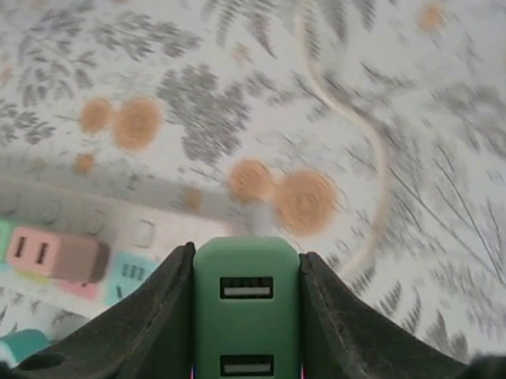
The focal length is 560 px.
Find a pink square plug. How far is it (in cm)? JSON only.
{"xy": [44, 252], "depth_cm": 31.8}
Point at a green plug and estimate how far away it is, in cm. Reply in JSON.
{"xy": [247, 355], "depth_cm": 12.8}
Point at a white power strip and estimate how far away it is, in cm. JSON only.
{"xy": [141, 234], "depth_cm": 34.5}
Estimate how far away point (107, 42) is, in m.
0.436
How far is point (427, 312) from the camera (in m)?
0.290
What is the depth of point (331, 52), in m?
0.347
